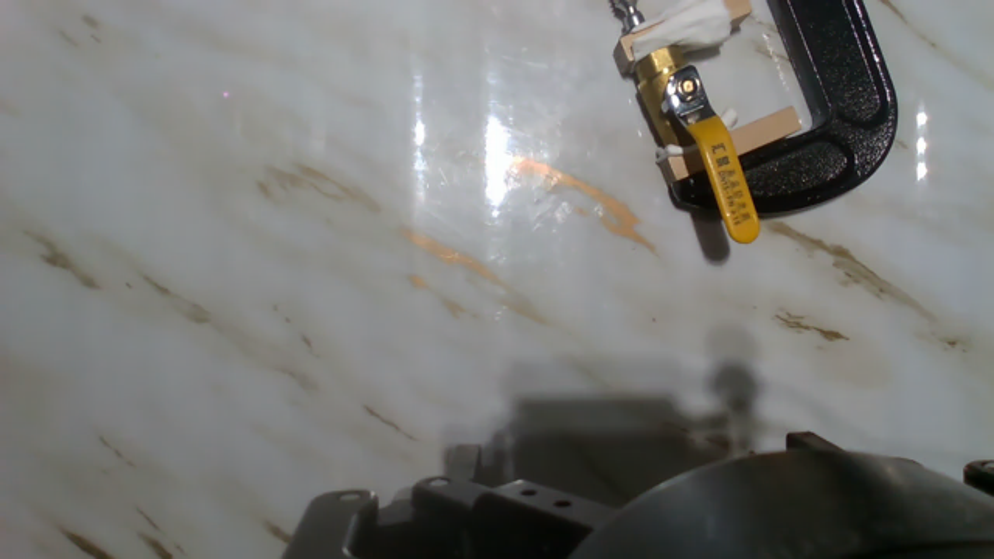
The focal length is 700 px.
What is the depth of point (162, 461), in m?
0.426
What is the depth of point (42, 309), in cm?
42.5
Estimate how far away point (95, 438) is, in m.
0.425
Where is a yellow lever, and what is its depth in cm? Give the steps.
Location: (709, 131)
Opposite edges: (703, 120), (752, 241)
Apparent span = sqrt((752 - 703)^2 + (241 - 120)^2) = 131 px
Actual span: about 6.8 cm
Distance = focal length * actual span / apparent span = 700 * 6.8 / 131 = 36.3 cm
